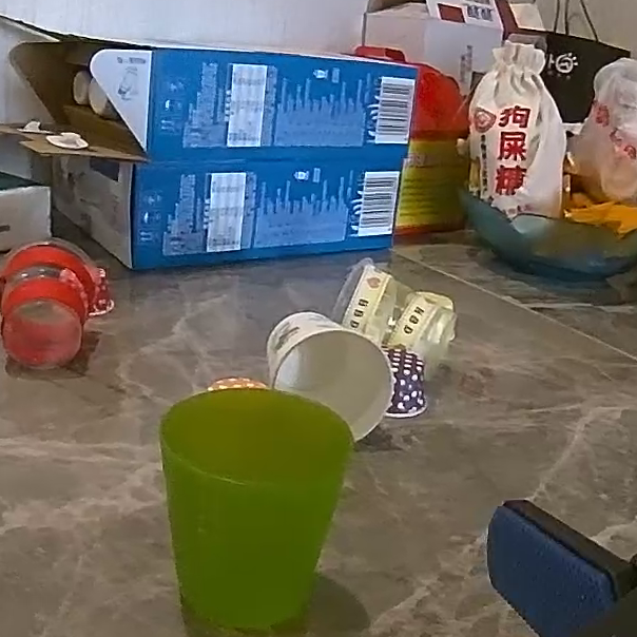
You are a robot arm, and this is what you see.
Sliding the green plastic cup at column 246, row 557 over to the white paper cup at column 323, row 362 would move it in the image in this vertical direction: up.
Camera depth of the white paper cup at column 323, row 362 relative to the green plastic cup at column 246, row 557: farther.
